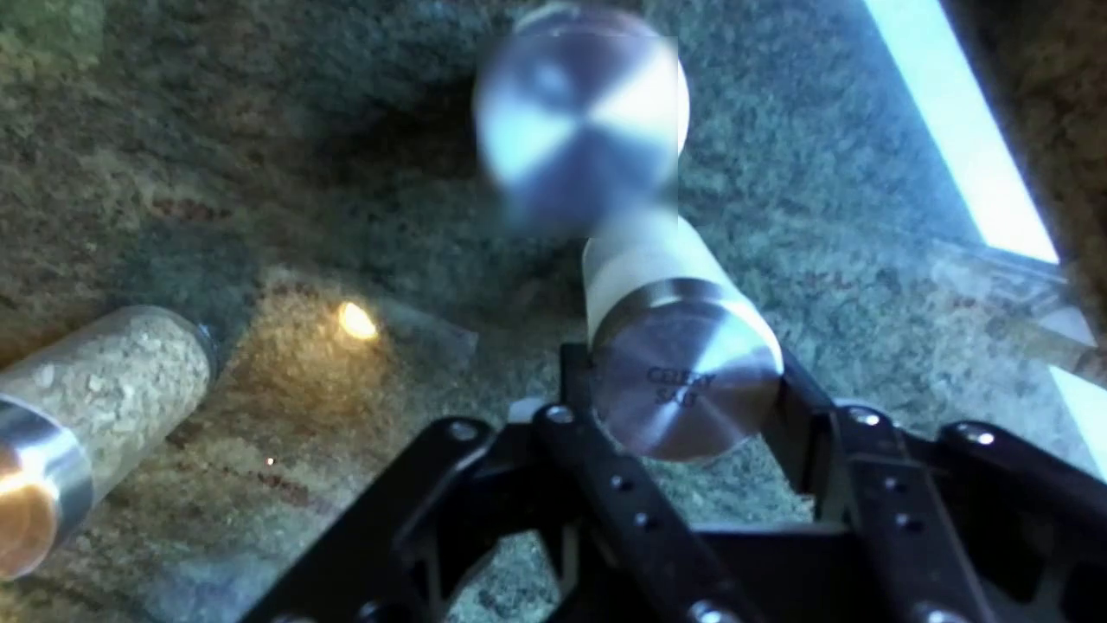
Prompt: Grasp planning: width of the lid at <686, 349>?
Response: 4.3 cm.

